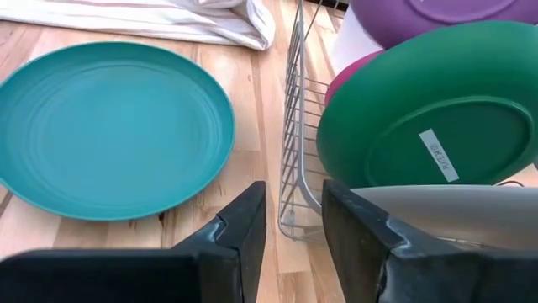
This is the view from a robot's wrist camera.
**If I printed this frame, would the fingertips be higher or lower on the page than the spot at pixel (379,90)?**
Lower.

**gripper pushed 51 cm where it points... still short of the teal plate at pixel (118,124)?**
No.

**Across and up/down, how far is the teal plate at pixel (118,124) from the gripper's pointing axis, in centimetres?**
19.7 left / 2.9 down

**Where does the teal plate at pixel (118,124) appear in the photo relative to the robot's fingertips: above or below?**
Above.

